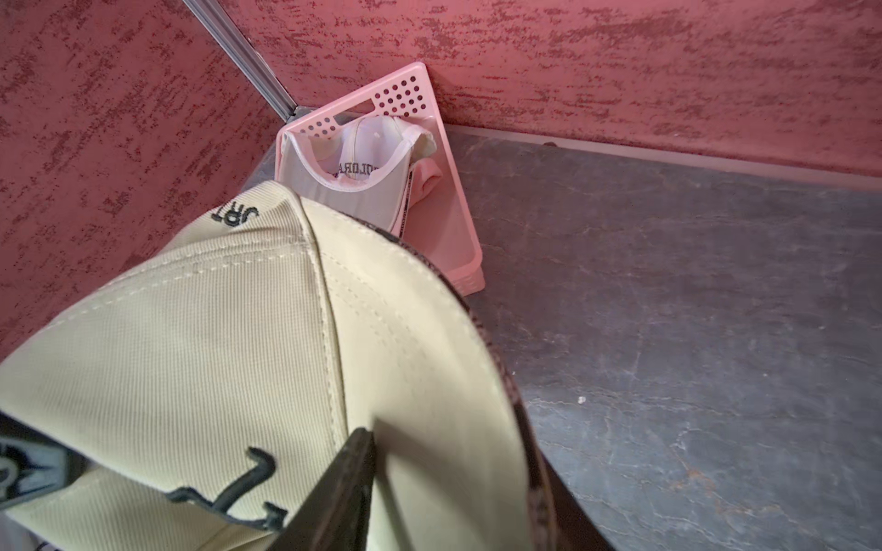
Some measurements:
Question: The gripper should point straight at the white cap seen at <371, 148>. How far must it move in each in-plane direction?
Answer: left 9.8 cm, up 3.4 cm

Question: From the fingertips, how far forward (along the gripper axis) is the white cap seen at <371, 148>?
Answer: about 42.0 cm

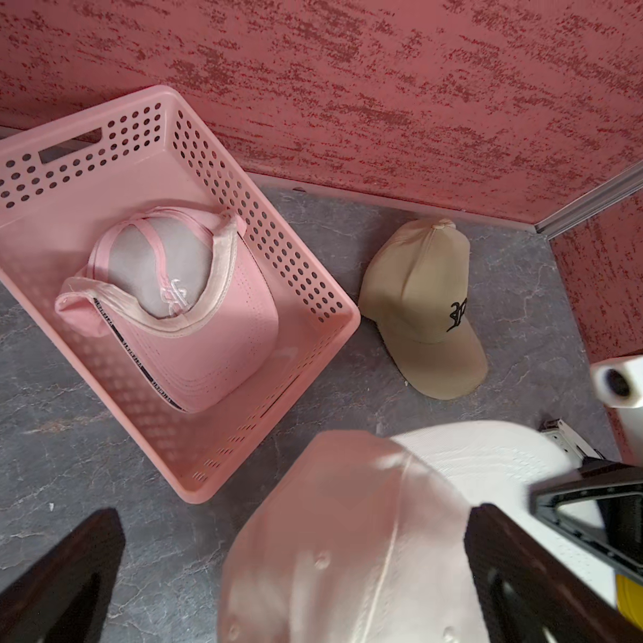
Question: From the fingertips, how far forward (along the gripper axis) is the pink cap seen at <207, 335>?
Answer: about 28.9 cm

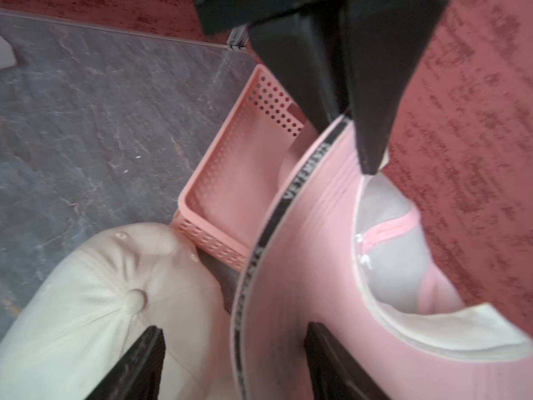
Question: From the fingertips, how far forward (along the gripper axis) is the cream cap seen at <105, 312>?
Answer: about 4.1 cm

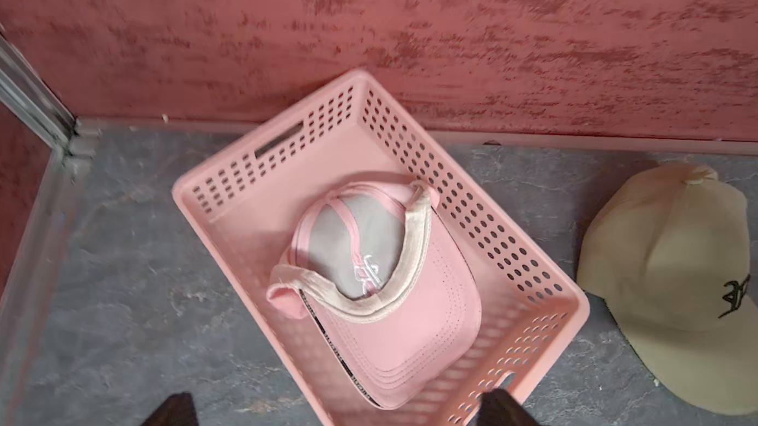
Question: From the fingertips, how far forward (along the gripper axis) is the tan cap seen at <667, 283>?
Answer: about 23.8 cm

